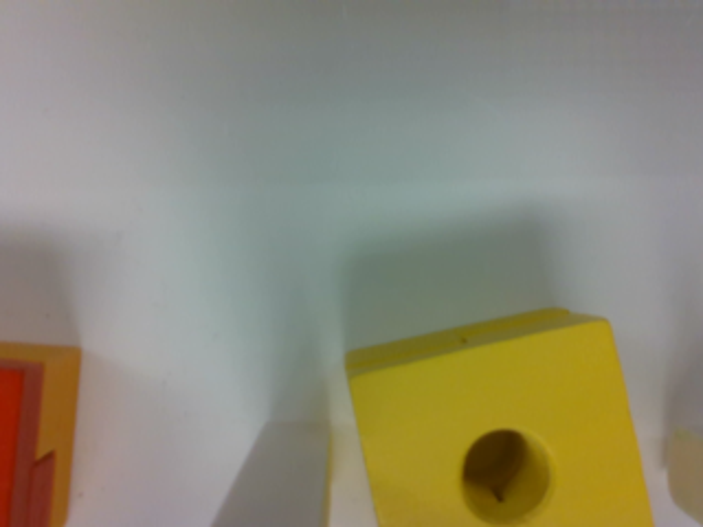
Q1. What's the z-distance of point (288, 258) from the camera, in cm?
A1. 15.3cm.

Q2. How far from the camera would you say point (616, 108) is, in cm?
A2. 15.7cm.

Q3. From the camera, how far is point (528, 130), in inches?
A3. 6.1in.

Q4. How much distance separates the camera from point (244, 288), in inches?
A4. 6.0in.

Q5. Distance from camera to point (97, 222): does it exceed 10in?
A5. No.

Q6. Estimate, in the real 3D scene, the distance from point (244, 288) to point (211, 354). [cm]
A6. 1.7cm.

